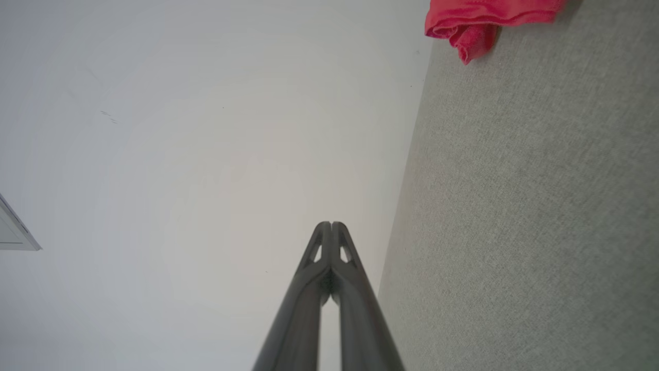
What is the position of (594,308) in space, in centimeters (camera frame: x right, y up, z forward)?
(12.4, -4.9, 11.1)

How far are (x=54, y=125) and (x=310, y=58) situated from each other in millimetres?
563

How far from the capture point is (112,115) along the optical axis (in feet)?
1.73

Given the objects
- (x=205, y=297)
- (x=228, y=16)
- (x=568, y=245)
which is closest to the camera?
(x=568, y=245)

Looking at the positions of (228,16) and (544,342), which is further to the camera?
(228,16)

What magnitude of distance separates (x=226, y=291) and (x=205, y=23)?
662 mm

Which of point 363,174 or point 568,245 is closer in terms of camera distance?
point 568,245

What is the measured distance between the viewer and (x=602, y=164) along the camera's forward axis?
108 mm

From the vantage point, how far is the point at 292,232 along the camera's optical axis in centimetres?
68.6

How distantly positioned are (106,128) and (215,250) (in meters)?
0.37

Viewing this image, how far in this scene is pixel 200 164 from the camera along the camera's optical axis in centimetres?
60.2

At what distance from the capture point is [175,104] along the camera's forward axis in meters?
0.54

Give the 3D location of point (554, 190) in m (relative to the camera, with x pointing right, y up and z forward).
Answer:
(0.122, 0.007, 0.133)

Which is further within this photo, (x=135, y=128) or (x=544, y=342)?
(x=135, y=128)

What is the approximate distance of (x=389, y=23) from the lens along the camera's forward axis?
50.1 centimetres

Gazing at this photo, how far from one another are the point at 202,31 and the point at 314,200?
1.399 ft

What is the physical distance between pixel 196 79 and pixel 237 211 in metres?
0.31

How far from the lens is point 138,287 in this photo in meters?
0.69

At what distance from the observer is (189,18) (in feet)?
1.56

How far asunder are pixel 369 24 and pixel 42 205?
0.86 m

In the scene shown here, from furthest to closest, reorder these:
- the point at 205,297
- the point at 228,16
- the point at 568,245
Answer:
the point at 205,297
the point at 228,16
the point at 568,245

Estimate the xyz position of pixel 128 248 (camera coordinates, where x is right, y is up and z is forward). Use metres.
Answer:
(-0.523, -0.116, 0.650)

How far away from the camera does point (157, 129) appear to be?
0.56 m
